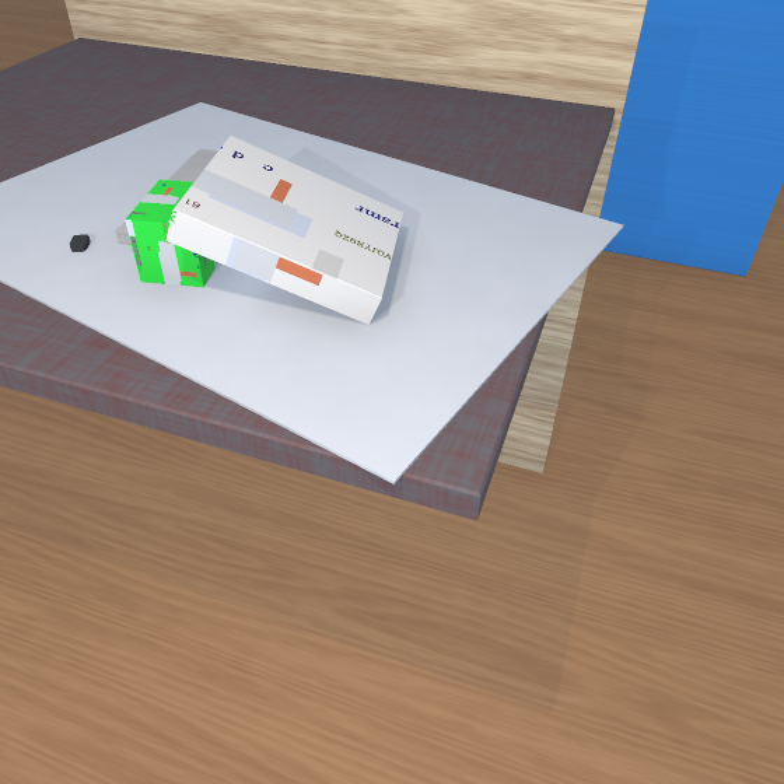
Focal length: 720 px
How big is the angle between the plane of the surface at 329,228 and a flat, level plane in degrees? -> approximately 22°
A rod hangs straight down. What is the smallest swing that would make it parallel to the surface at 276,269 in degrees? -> approximately 0°
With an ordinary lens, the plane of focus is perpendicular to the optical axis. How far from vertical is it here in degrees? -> approximately 41°
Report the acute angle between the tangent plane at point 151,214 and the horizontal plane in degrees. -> approximately 1°
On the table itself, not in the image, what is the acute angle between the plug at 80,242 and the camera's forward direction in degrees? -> approximately 6°
